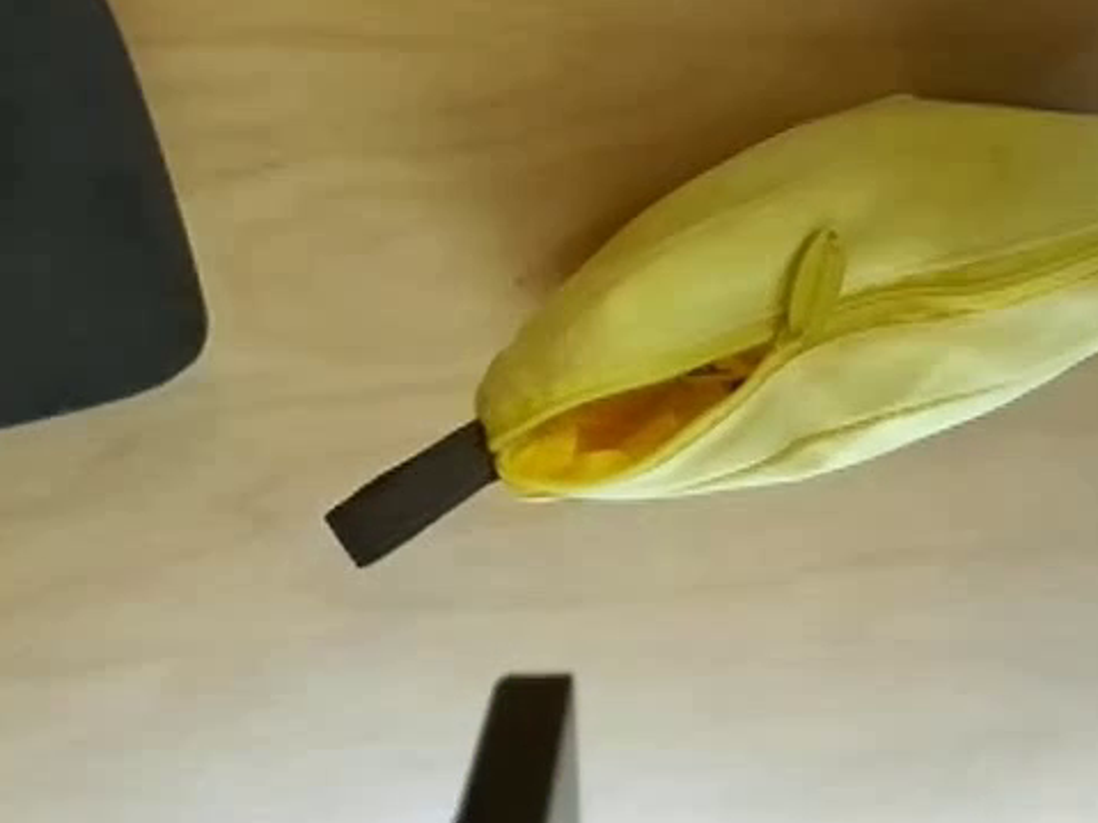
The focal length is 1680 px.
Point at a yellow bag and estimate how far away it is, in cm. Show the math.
Location: (929, 244)
Edge pixels: (723, 164), (845, 463)
Apparent size = sqrt((845 - 723)^2 + (463 - 164)^2) = 323 px
True size: about 7.8 cm
Depth = focal length * true size / apparent size = 1680 * 7.8 / 323 = 40.6 cm
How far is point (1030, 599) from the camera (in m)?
0.53
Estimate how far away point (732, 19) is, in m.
0.39
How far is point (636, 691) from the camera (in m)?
0.50
